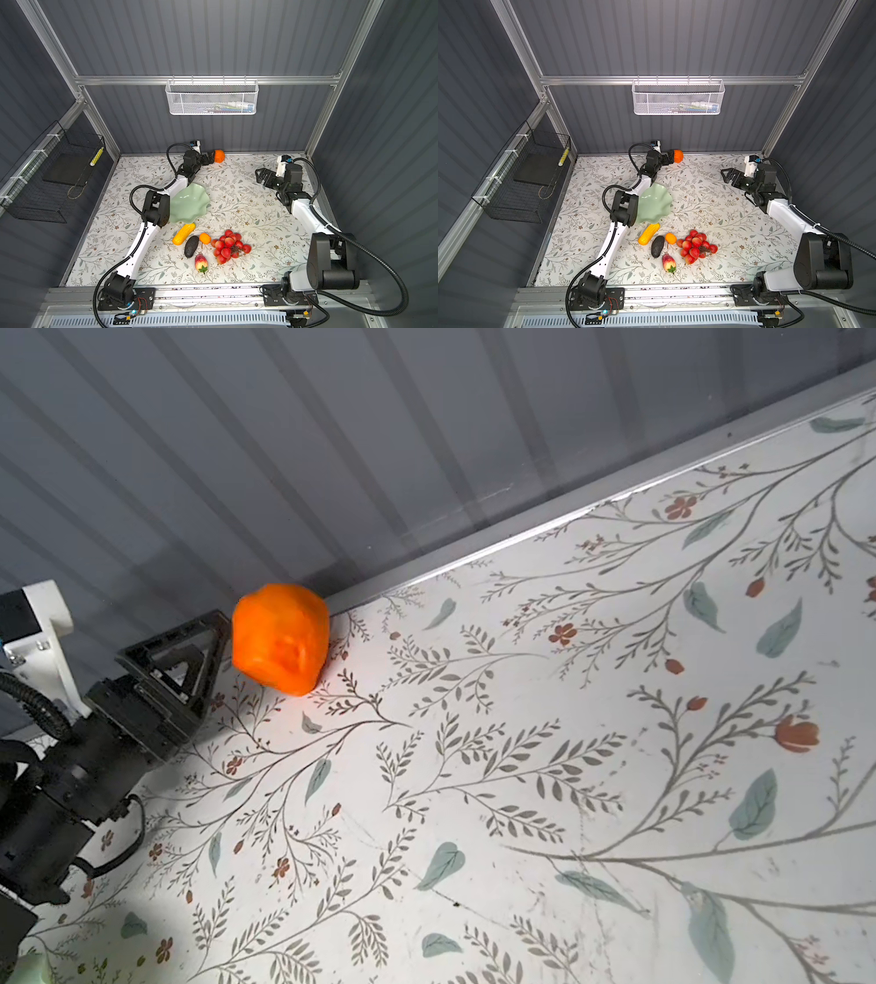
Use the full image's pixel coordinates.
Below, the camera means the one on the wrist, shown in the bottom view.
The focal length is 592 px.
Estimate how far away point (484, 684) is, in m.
0.359
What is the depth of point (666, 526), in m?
0.336
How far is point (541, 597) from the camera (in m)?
0.364
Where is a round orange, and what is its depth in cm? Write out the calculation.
Pixel: (281, 637)
Endpoints: (232, 641), (330, 641)
Size in the image = 330 - 232 = 98 px
Actual size ≈ 7.0 cm
Depth = focal length · actual size / size in the image = 592 · 7.0 / 98 = 42.3 cm
